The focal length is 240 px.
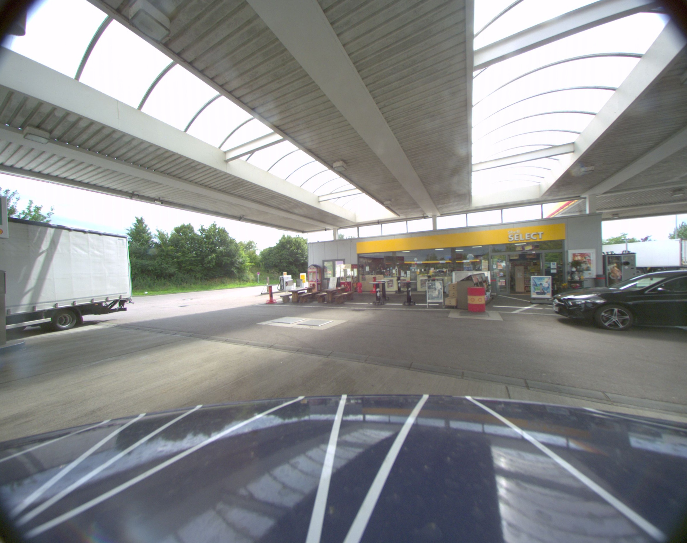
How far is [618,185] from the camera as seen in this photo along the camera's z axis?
32.6 ft

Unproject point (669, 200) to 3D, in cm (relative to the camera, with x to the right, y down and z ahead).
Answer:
(1757, -400, 1305)

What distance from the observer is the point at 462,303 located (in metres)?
9.43

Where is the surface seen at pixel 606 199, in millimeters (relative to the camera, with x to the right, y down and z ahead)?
(13632, -3877, 12564)

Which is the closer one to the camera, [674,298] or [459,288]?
[674,298]

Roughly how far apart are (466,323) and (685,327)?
175 inches

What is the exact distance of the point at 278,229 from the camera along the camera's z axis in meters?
17.4

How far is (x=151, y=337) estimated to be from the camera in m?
7.35

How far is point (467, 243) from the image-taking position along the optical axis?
552 inches

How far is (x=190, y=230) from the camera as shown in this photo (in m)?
30.1

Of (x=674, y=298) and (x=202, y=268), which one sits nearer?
(x=674, y=298)

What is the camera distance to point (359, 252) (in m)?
17.3

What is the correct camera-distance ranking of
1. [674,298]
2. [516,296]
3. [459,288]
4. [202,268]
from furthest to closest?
[202,268] > [516,296] > [459,288] > [674,298]

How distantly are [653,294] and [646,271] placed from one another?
121 feet

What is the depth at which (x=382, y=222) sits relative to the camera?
16.6 m

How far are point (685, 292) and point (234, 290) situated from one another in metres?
29.4

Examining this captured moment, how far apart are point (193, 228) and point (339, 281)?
76.4 ft

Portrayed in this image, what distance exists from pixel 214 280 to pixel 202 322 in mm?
24928

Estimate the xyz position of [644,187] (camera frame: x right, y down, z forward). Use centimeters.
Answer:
(1328, -384, 1069)

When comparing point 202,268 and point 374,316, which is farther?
point 202,268

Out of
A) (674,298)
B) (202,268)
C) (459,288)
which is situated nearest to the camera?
(674,298)

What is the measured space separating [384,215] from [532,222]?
7.96 metres

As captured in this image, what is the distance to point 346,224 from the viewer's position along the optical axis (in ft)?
56.1
